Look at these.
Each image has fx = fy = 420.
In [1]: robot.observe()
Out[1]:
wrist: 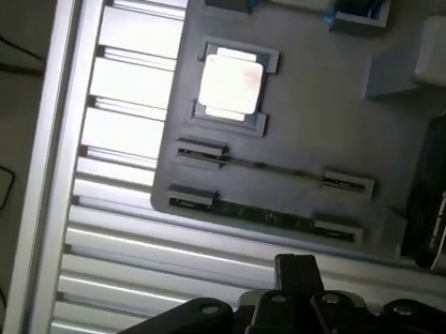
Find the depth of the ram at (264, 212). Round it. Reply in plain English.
Judging by eye, the ram at (264, 212) is 32 centimeters from the camera.
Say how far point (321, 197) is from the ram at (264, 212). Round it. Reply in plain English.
Between point (321, 197) and the ram at (264, 212), the distance is 4 centimeters.
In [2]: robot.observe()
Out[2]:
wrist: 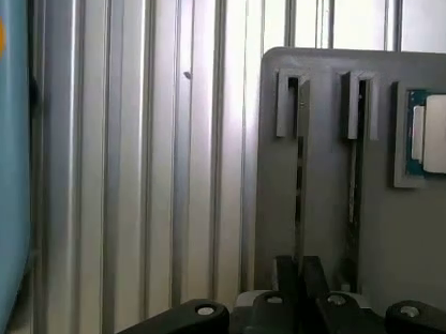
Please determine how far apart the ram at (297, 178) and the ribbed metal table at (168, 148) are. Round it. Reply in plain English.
The ram at (297, 178) and the ribbed metal table at (168, 148) are 8 centimeters apart.
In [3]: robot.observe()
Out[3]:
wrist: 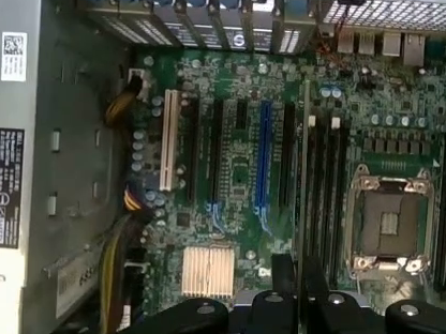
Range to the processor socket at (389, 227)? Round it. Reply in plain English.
The processor socket at (389, 227) lies at roughly 36 centimeters from the camera.
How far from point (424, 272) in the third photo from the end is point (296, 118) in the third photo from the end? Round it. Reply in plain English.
The vector from point (296, 118) in the third photo from the end to point (424, 272) in the third photo from the end has a length of 16 centimeters.
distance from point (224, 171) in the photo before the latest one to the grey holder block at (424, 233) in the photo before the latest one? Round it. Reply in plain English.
The real-world distance between point (224, 171) in the photo before the latest one and the grey holder block at (424, 233) in the photo before the latest one is approximately 12 centimeters.
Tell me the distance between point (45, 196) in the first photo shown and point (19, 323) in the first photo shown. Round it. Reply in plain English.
The actual distance between point (45, 196) in the first photo shown and point (19, 323) in the first photo shown is close to 10 centimeters.
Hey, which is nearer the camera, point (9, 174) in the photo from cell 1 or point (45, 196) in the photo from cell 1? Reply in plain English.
Between point (9, 174) in the photo from cell 1 and point (45, 196) in the photo from cell 1, the lens is nearest to point (45, 196) in the photo from cell 1.
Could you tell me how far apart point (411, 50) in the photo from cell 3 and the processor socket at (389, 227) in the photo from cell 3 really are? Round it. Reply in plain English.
Point (411, 50) in the photo from cell 3 and the processor socket at (389, 227) in the photo from cell 3 sit about 15 centimeters from each other.
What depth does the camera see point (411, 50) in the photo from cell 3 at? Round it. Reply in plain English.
The camera is separated from point (411, 50) in the photo from cell 3 by 32 centimeters.
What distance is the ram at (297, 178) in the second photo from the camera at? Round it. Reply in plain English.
The picture puts the ram at (297, 178) in the second photo at a depth of 23 centimeters.
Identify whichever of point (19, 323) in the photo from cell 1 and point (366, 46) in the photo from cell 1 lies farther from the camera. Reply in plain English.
Between point (366, 46) in the photo from cell 1 and point (19, 323) in the photo from cell 1, the one that lies farther from the camera is point (19, 323) in the photo from cell 1.
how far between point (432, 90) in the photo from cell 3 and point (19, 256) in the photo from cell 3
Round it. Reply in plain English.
Between point (432, 90) in the photo from cell 3 and point (19, 256) in the photo from cell 3, the distance is 33 centimeters.
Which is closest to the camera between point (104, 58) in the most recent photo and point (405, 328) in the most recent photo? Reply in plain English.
Between point (104, 58) in the most recent photo and point (405, 328) in the most recent photo, the lens is nearest to point (405, 328) in the most recent photo.
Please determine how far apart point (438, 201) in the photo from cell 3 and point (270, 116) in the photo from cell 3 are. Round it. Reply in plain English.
Between point (438, 201) in the photo from cell 3 and point (270, 116) in the photo from cell 3, the distance is 17 centimeters.
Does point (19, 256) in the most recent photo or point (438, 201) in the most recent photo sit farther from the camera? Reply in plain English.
Of point (19, 256) in the most recent photo and point (438, 201) in the most recent photo, the more remote from the camera is point (438, 201) in the most recent photo.
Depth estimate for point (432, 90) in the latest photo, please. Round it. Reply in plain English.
The z-distance from the camera to point (432, 90) in the latest photo is 35 centimeters.
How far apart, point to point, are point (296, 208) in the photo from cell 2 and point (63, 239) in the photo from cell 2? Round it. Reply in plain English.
The estimated distance from point (63, 239) in the photo from cell 2 to point (296, 208) in the photo from cell 2 is 13 centimeters.
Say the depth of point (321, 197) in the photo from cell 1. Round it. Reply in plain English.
The picture puts point (321, 197) in the photo from cell 1 at a depth of 32 centimeters.
